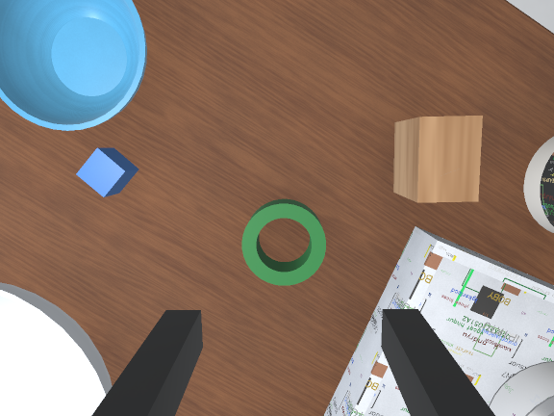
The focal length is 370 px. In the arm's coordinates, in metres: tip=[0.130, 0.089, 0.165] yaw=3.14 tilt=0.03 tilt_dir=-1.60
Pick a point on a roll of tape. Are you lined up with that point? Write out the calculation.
Roll of tape: pixel (277, 268)
Going straight down, the gripper lands at: (290, 249)
Offset right in the image ≈ -0.008 m
Offset up in the image ≈ -0.007 m
Image right, in the arm's axes = (cos(yaw), sin(yaw)) = (cos(3.14), sin(3.14)) = (-1.000, 0.002)
Image up, in the arm's axes = (-sin(yaw), cos(yaw)) = (-0.002, -1.000)
Move = offset right * image right + offset up * image up = -0.008 * (-1.000, 0.002) + (-0.007) * (-0.002, -1.000) = (0.008, 0.007) m
Target = tip + move = (0.130, 0.089) + (0.008, 0.007) = (0.138, 0.096) m
Length of the move = sqrt(0.008^2 + 0.007^2) = 0.011 m
Lined up (within 0.02 m)? 0.011 < 0.02, so yes
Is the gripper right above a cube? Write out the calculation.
Cube: pixel (107, 171)
Going straight down, the gripper lands at: (290, 249)
Offset right in the image ≈ -0.102 m
Offset up in the image ≈ 0.052 m
Image right, in the arm's axes = (cos(yaw), sin(yaw)) = (cos(3.14), sin(3.14)) = (-1.000, 0.002)
Image up, in the arm's axes = (-sin(yaw), cos(yaw)) = (-0.002, -1.000)
Move = offset right * image right + offset up * image up = -0.102 * (-1.000, 0.002) + 0.052 * (-0.002, -1.000) = (0.102, -0.052) m
Target = tip + move = (0.130, 0.089) + (0.102, -0.052) = (0.232, 0.037) m
Length of the move = sqrt(0.102^2 + (-0.052)^2) = 0.114 m
Lined up (within 0.02 m)? 0.114 >= 0.02, so no
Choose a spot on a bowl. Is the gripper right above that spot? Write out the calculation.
Bowl: pixel (62, 45)
Going straight down, the gripper lands at: (290, 249)
Offset right in the image ≈ -0.130 m
Offset up in the image ≈ 0.124 m
Image right, in the arm's axes = (cos(yaw), sin(yaw)) = (cos(3.14), sin(3.14)) = (-1.000, 0.002)
Image up, in the arm's axes = (-sin(yaw), cos(yaw)) = (-0.002, -1.000)
Move = offset right * image right + offset up * image up = -0.130 * (-1.000, 0.002) + 0.124 * (-0.002, -1.000) = (0.130, -0.124) m
Target = tip + move = (0.130, 0.089) + (0.130, -0.124) = (0.260, -0.035) m
Length of the move = sqrt(0.130^2 + (-0.124)^2) = 0.180 m
Lined up (within 0.02 m)? 0.180 >= 0.02, so no
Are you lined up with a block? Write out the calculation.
Block: pixel (438, 158)
Going straight down, the gripper lands at: (290, 249)
Offset right in the image ≈ 0.073 m
Offset up in the image ≈ 0.058 m
Image right, in the arm's axes = (cos(yaw), sin(yaw)) = (cos(3.14), sin(3.14)) = (-1.000, 0.002)
Image up, in the arm's axes = (-sin(yaw), cos(yaw)) = (-0.002, -1.000)
Move = offset right * image right + offset up * image up = 0.073 * (-1.000, 0.002) + 0.058 * (-0.002, -1.000) = (-0.073, -0.058) m
Target = tip + move = (0.130, 0.089) + (-0.073, -0.058) = (0.057, 0.031) m
Length of the move = sqrt((-0.073)^2 + (-0.058)^2) = 0.093 m
Lined up (within 0.02 m)? 0.093 >= 0.02, so no
